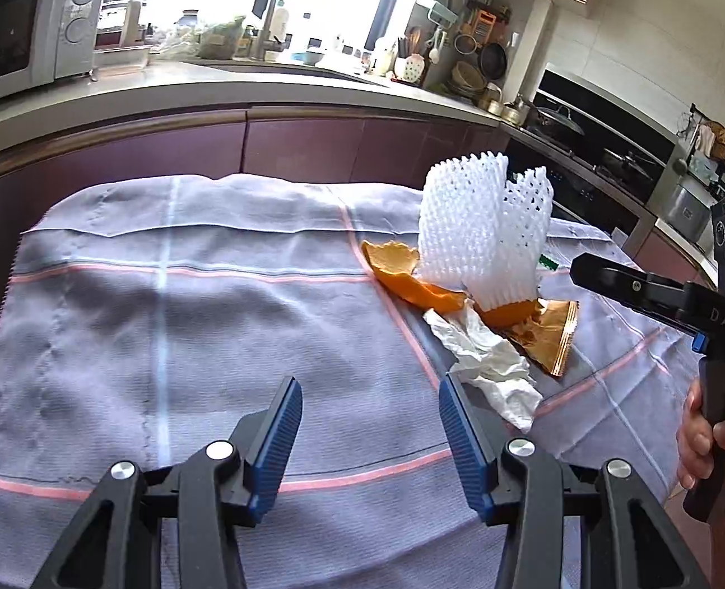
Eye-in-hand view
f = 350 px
> Checking: how far is pixel column 208, row 310 from my camera right now (centimeters)? Round it.
Approximately 20 cm
> Can you tell how far pixel column 241, row 472 is from the camera (centimeters)? Round it.
Approximately 7 cm
> Please report the distance between the lens and pixel column 351, row 126. (in centimeters) Round it.
Approximately 76 cm
> Let me know the depth of pixel column 662, row 221. (in centimeters) Round it.
Approximately 114 cm
> From where this photo was taken, how far away is pixel column 320, row 360 (centimeters)? Round it.
Approximately 20 cm
